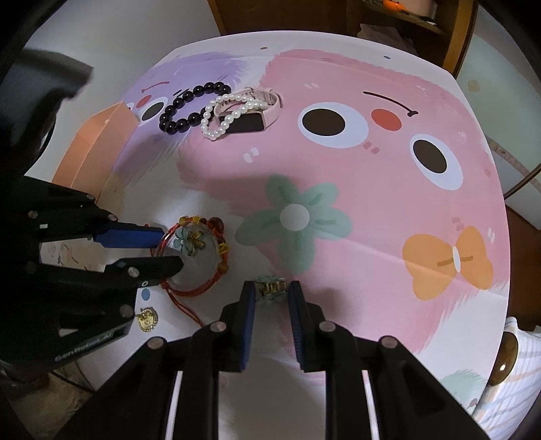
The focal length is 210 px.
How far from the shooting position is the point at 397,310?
113 millimetres

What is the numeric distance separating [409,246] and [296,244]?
8.3 cm

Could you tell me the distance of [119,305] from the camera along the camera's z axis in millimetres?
74

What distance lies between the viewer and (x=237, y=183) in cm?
16.0

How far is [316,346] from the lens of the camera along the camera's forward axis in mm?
70

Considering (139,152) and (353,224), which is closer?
(353,224)

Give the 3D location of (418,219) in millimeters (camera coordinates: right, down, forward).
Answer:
(112, -10, 129)

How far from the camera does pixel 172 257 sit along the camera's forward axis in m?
0.134

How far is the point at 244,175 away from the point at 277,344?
0.416ft

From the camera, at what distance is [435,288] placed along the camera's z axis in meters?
0.111

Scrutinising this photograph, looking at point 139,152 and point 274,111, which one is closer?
point 274,111

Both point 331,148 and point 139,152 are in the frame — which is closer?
point 331,148

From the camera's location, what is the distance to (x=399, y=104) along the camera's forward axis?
16.8 centimetres

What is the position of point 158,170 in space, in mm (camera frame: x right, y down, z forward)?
(-115, -64, 181)

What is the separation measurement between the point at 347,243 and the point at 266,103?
0.143 m

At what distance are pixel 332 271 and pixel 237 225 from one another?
0.242 feet

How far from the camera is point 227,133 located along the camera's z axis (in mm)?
180

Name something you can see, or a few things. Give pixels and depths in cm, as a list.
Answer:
- small gold round brooch (147, 317): 13.4 cm
- blue flower hair clip (270, 287): 12.4 cm
- cartoon mat (338, 175): 14.9 cm
